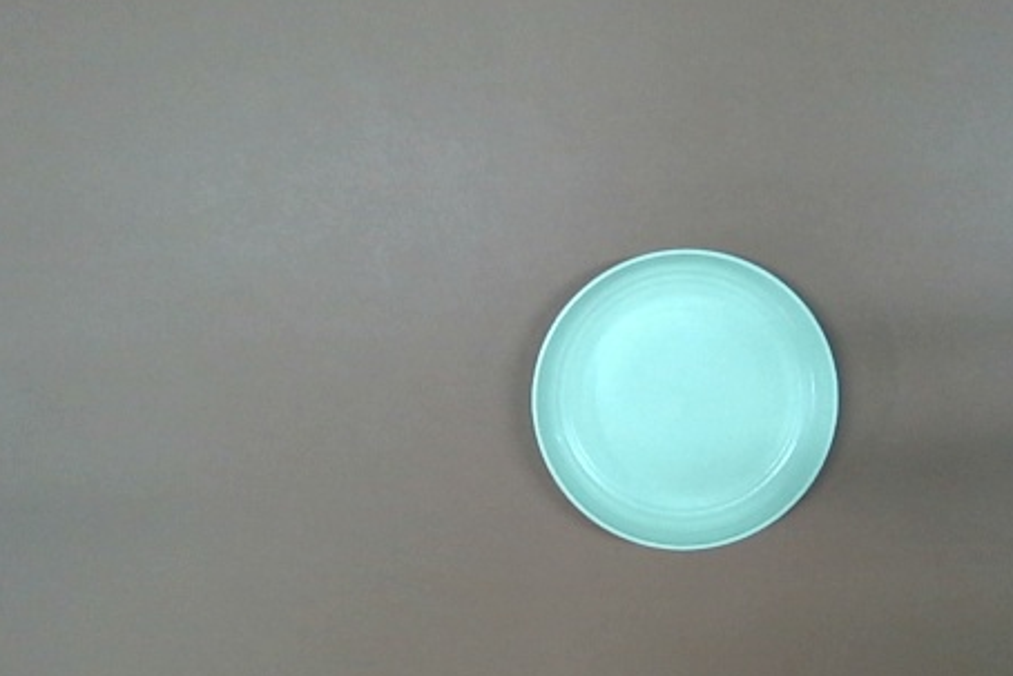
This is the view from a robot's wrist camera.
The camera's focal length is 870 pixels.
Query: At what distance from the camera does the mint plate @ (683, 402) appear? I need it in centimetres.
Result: roughly 58.8cm
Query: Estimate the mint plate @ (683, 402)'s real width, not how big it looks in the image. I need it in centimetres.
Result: roughly 20.2cm
